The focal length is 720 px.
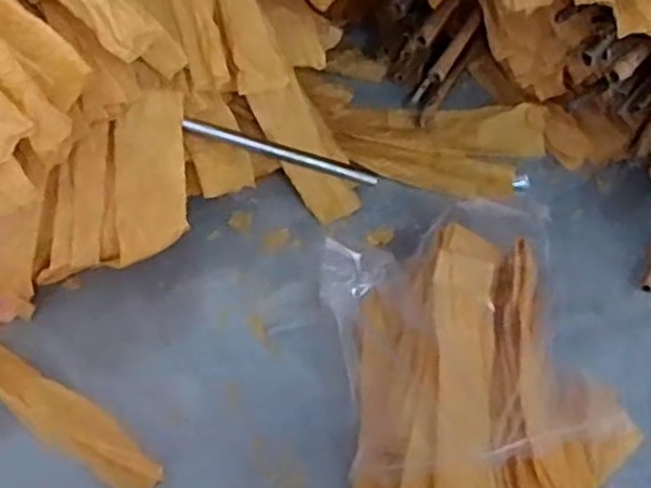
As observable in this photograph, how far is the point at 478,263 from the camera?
834mm

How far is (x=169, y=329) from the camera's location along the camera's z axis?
91.6 cm

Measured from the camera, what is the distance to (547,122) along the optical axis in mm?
1053

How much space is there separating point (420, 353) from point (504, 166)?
1.231 feet

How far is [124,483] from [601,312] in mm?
626

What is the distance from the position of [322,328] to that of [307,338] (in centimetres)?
2.4

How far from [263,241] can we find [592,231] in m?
0.448

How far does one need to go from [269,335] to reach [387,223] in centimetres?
22.7

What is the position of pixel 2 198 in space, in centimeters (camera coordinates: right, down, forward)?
(-31.1, -4.4, 67.0)

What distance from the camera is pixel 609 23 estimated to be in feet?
2.479

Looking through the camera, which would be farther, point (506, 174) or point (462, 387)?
point (506, 174)

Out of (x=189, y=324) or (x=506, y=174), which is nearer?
(x=189, y=324)

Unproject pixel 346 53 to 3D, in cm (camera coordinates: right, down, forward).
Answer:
(2.8, -27.7, 105.1)

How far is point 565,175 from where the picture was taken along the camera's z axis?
1.061 meters

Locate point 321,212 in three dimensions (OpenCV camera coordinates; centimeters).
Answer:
(-0.7, -4.3, 96.5)

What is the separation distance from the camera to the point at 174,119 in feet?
2.679

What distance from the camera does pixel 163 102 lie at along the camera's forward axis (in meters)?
0.818

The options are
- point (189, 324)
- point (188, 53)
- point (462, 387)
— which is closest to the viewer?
point (462, 387)

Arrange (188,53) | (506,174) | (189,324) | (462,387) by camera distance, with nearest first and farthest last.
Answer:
(462,387), (188,53), (189,324), (506,174)

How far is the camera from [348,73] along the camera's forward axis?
105.7 cm

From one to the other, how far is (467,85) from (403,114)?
0.123 m

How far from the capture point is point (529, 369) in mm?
780

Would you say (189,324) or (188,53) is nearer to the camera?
(188,53)
